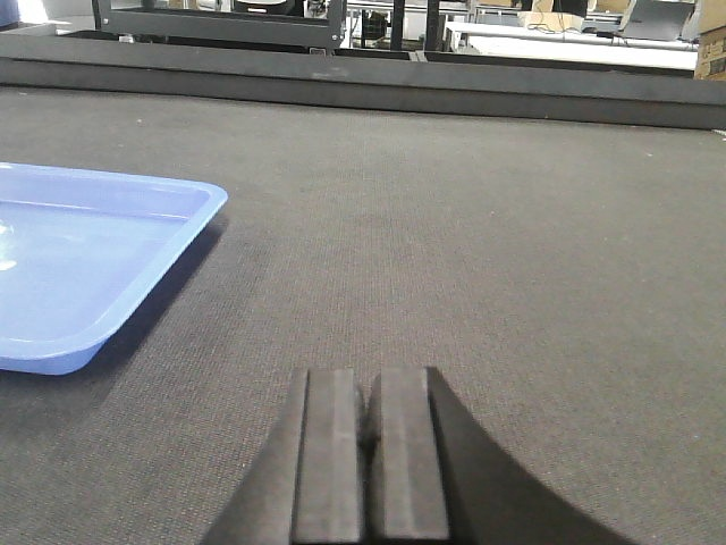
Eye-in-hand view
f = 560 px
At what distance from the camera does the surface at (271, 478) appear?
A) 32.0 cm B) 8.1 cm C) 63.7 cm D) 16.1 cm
B) 8.1 cm
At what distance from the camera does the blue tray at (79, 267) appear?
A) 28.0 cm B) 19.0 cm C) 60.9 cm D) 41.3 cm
D) 41.3 cm
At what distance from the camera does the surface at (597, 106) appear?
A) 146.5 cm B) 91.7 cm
B) 91.7 cm
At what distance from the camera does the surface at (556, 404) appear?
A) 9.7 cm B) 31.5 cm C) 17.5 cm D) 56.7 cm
B) 31.5 cm
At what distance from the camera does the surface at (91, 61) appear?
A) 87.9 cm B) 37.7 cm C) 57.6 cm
A) 87.9 cm
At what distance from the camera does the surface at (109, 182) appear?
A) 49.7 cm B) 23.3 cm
A) 49.7 cm
